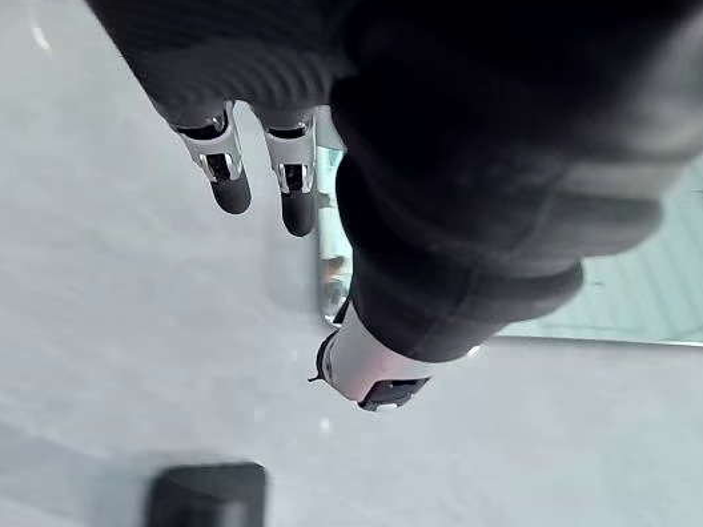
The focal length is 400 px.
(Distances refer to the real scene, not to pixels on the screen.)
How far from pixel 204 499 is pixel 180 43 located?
0.19m

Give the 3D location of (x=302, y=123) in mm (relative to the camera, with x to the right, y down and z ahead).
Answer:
(-14, -39, 112)

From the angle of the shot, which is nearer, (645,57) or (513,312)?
(645,57)

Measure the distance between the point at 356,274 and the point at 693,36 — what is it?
0.06 meters

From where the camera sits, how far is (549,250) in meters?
0.07

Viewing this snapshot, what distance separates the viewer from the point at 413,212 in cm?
6.8

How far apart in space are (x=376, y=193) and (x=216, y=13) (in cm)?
4.1

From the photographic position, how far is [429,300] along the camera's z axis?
73 mm

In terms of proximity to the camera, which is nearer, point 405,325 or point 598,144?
point 598,144

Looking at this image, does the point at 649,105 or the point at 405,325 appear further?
the point at 405,325

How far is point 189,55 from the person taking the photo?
78mm

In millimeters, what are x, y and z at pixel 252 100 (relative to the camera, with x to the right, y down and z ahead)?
(-22, -37, 91)

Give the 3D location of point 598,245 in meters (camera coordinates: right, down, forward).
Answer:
(0.040, -0.003, 0.065)

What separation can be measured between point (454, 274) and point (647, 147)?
3.2 centimetres

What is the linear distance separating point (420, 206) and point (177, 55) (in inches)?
2.18

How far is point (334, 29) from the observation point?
0.06 m

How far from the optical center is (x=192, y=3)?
0.07 metres

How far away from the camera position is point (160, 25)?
7.2 centimetres

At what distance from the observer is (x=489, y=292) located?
0.232ft

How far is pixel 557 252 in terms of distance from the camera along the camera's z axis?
0.07 m
